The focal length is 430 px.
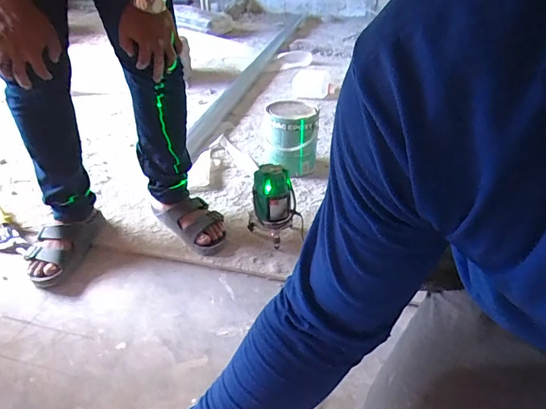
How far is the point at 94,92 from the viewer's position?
194.1 centimetres

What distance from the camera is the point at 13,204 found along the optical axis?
3.715ft

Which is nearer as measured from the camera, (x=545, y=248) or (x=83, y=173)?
(x=545, y=248)

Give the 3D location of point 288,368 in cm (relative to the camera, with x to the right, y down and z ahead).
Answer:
(1.5, 15.7, 40.7)

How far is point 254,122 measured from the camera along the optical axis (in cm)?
182.3

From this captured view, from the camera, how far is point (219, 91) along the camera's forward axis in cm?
220.5

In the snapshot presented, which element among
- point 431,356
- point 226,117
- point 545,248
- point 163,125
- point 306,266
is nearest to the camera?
point 545,248

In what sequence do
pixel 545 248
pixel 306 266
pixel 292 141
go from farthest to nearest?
pixel 292 141 → pixel 306 266 → pixel 545 248

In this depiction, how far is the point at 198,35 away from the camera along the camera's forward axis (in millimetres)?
2562

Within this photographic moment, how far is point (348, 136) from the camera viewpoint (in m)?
0.26

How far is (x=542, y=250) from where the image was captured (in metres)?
0.23

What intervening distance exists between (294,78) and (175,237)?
1631 millimetres

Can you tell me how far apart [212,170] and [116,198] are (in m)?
0.31

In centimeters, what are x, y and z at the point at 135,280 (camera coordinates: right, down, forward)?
(-30.9, 17.1, 95.8)

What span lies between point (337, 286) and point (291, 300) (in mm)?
75

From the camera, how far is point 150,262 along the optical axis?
100.5 cm

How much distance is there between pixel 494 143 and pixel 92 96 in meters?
1.99

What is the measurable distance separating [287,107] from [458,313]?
103.3 cm

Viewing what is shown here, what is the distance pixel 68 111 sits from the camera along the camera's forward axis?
95.8 centimetres

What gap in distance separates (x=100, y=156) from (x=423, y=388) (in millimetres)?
1290

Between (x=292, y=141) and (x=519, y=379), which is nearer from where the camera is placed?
(x=519, y=379)

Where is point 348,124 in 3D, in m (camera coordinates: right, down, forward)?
(0.046, -0.048, 0.256)
